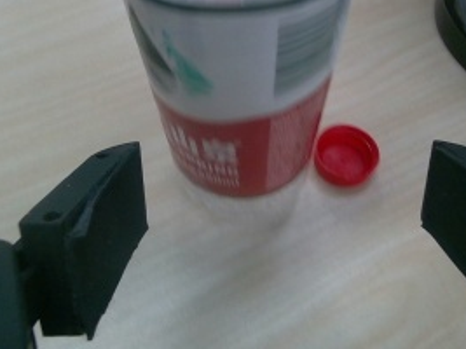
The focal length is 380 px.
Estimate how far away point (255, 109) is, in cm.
10.5
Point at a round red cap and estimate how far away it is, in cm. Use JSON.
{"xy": [346, 152], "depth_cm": 20.1}
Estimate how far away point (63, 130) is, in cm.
20.9
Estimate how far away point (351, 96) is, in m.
0.23
